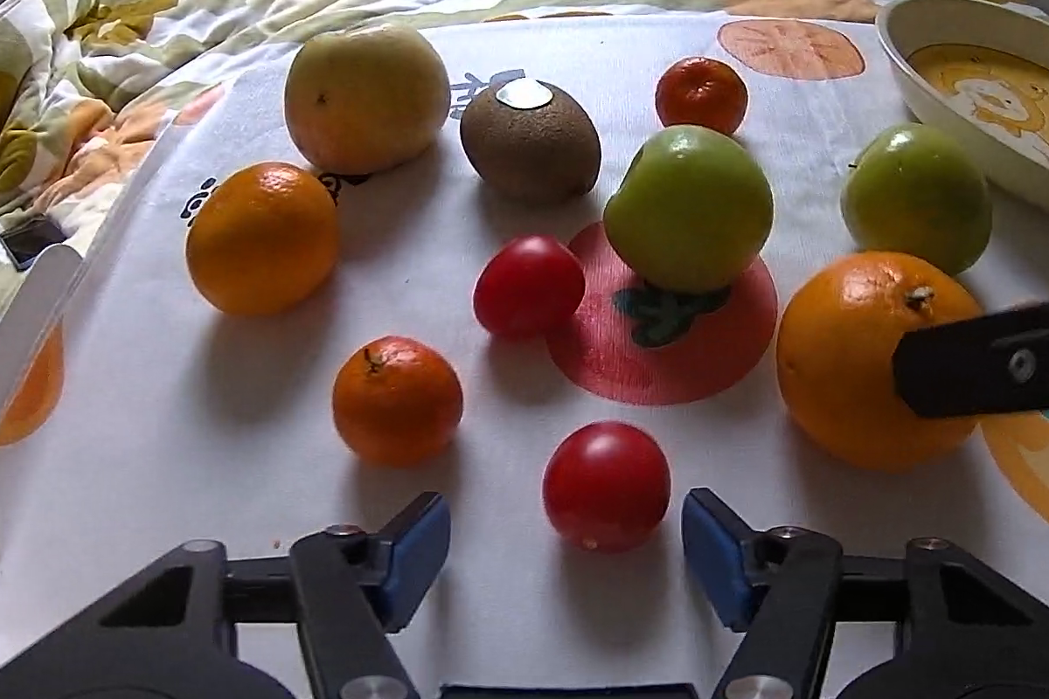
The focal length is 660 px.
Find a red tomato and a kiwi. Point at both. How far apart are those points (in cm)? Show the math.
Red tomato: pixel (609, 475), depth ≈ 15.0 cm
Kiwi: pixel (531, 144), depth ≈ 22.6 cm
Offset in the image plane ≈ 10.6 cm
Depth offset = 22.6 − 15.0 = 7.6 cm
Straight-line distance = √(offset in the image plane² + depth offset²) = √(10.6² + 7.6²) = 13.0 cm
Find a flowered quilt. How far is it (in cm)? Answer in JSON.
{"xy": [85, 69], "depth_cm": 75.6}
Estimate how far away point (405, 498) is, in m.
0.178
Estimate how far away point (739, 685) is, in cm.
6.3
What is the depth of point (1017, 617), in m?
0.069
